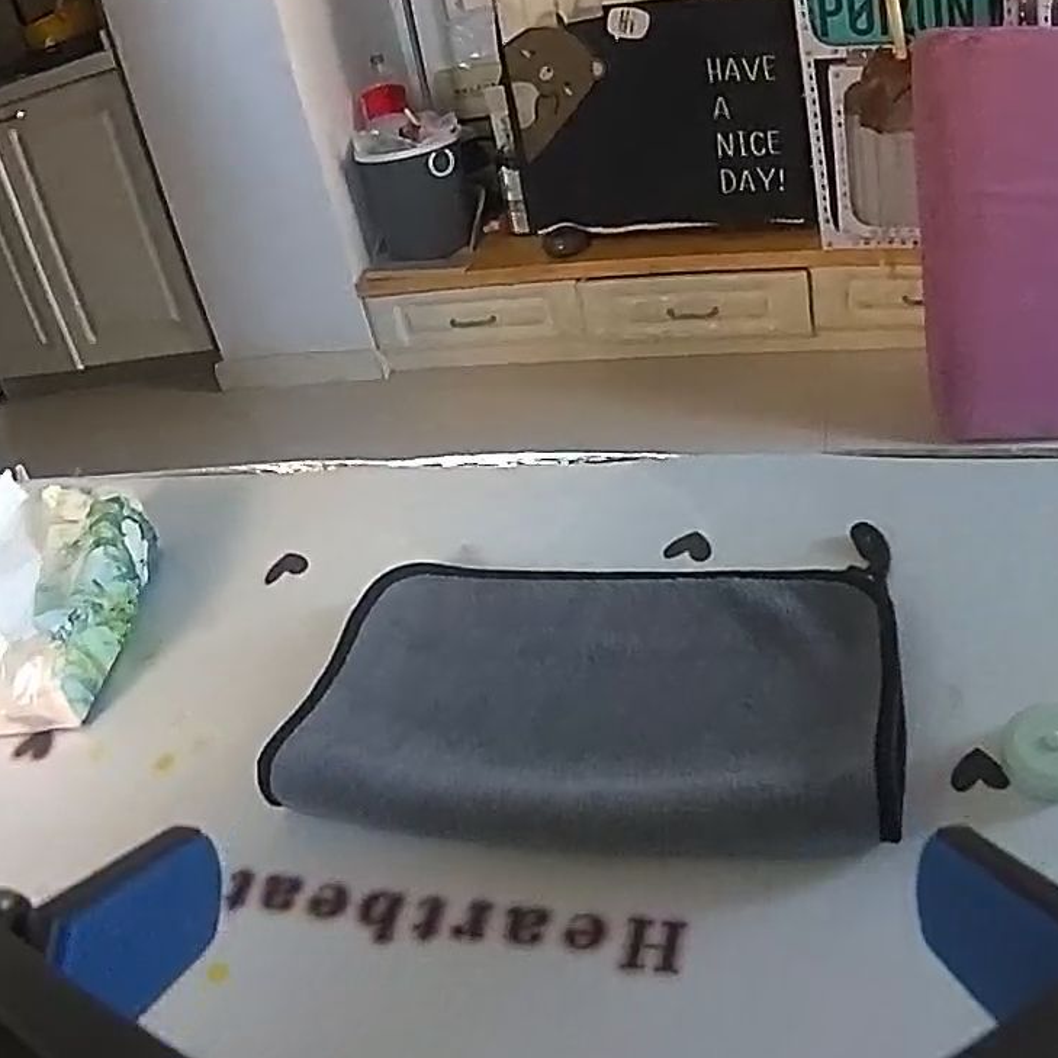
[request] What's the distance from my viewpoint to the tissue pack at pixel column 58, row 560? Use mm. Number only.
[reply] 628
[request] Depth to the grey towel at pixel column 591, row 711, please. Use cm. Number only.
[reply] 53
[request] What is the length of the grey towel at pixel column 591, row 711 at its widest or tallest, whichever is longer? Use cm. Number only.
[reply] 31
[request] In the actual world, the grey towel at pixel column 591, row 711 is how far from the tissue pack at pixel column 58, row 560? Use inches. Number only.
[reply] 14
